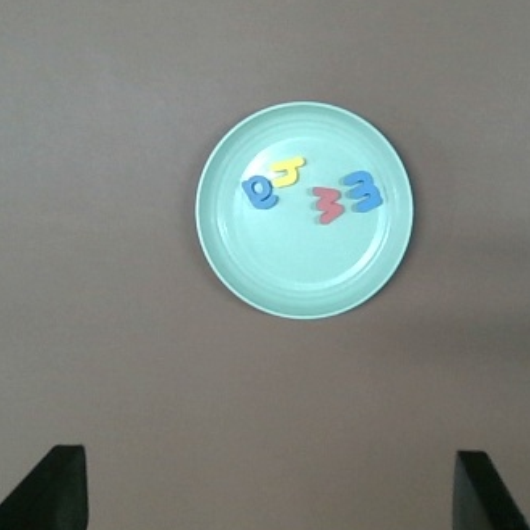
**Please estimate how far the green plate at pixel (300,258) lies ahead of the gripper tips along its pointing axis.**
Approx. 433 mm

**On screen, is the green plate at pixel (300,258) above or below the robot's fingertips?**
Above

